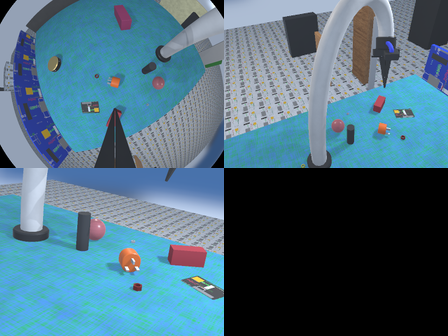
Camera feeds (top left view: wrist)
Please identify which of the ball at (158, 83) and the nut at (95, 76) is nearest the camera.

the ball

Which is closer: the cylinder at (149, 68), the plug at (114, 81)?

the cylinder

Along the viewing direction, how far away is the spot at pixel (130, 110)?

13.1 inches

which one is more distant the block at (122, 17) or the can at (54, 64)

the can

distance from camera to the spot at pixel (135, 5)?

14.2 inches

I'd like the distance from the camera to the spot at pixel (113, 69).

13.6 inches

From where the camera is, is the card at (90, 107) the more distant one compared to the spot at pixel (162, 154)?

no

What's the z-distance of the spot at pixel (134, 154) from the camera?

44.8 inches

